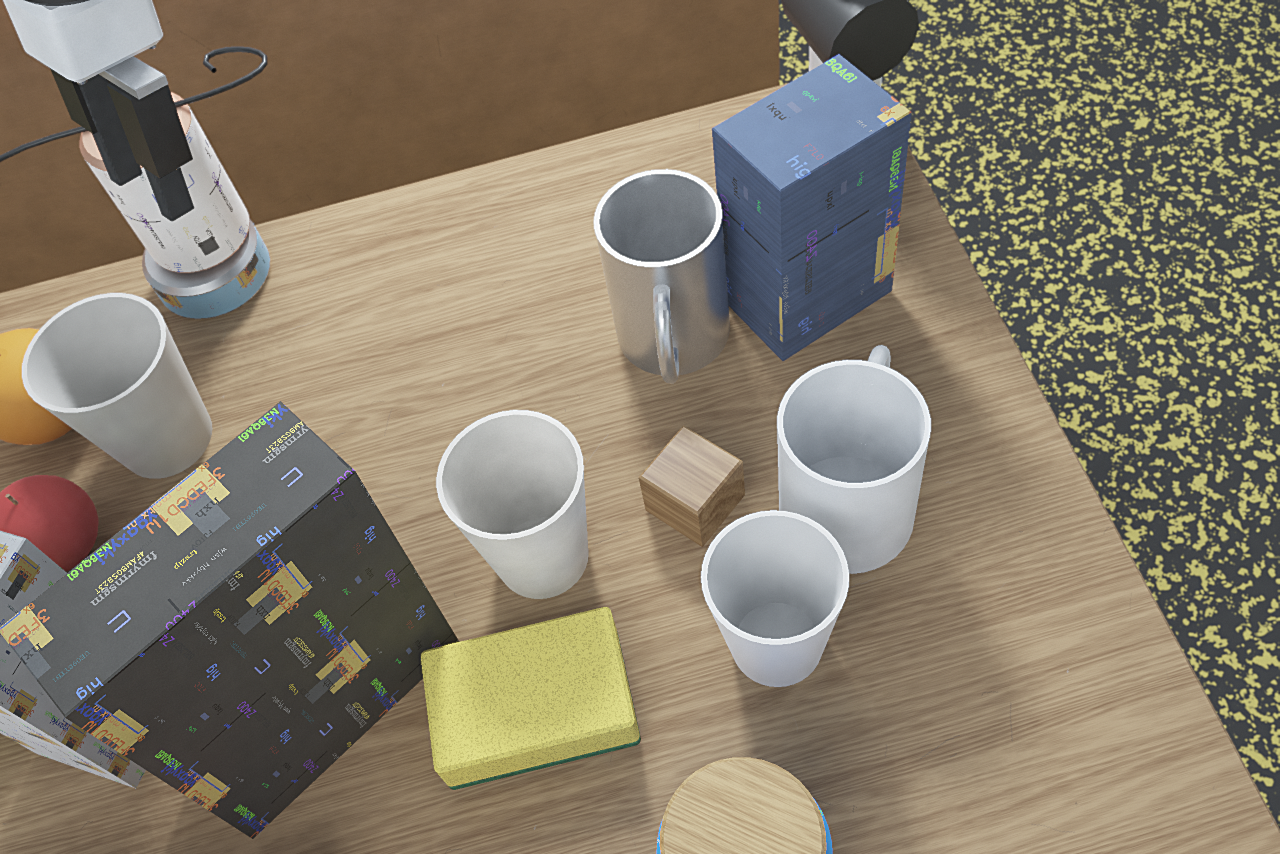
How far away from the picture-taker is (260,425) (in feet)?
1.87

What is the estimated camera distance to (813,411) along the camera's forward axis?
27.93 inches

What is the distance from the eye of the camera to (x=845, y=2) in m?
0.76

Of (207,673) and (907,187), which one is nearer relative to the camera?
(207,673)

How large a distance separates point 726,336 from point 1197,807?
39.5cm

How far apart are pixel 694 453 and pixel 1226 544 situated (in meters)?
1.05

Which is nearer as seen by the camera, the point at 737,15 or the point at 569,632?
the point at 569,632

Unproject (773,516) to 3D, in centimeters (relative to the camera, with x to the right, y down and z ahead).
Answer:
(7.1, 4.8, 64.7)

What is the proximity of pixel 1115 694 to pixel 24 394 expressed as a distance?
2.272 feet

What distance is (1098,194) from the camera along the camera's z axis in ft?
5.96

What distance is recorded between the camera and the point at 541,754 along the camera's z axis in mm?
661

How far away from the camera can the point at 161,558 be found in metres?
0.54

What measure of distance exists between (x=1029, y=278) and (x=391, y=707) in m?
1.31

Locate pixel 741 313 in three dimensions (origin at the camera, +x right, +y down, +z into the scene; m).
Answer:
(0.069, -0.077, 0.826)

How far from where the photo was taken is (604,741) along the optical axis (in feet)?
2.18

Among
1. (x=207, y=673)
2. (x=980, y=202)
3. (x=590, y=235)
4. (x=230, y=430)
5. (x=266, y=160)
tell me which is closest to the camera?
(x=207, y=673)

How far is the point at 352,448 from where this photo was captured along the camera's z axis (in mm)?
810
